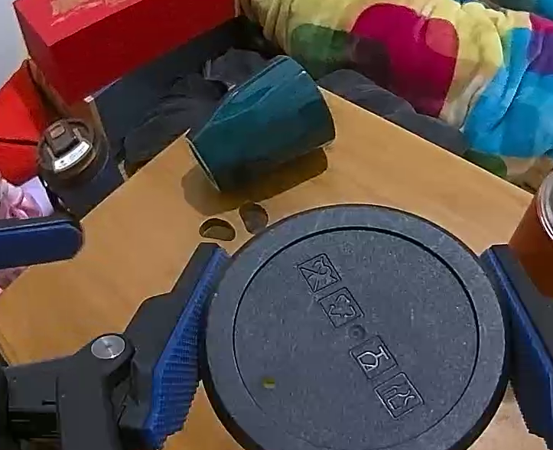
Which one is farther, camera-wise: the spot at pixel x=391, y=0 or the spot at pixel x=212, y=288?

The spot at pixel x=391, y=0

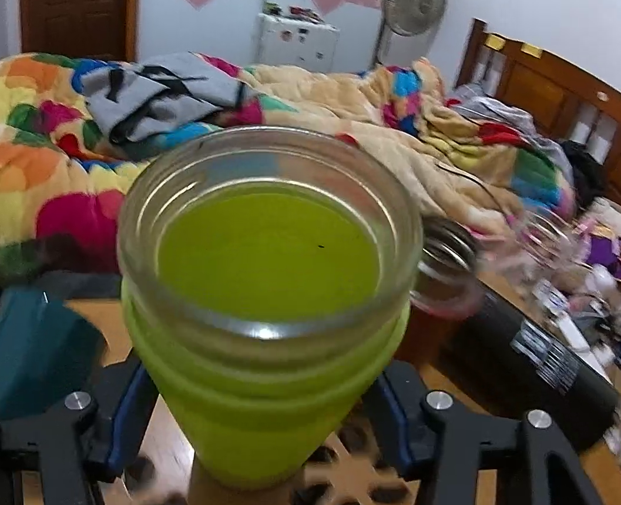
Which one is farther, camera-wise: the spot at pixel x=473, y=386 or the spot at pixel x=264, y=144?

The spot at pixel x=473, y=386

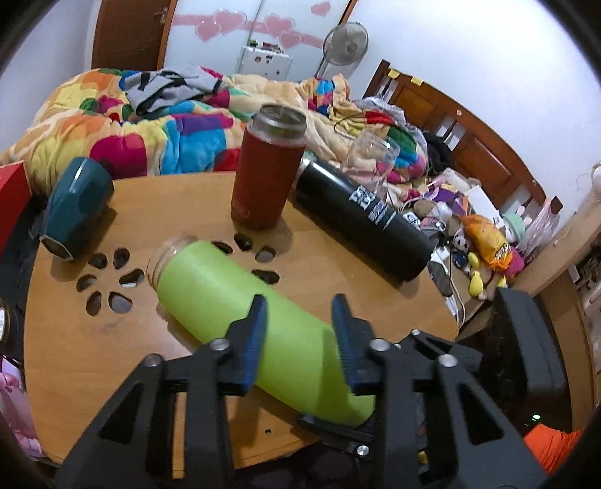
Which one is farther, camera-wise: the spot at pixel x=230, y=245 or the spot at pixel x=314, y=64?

The spot at pixel x=314, y=64

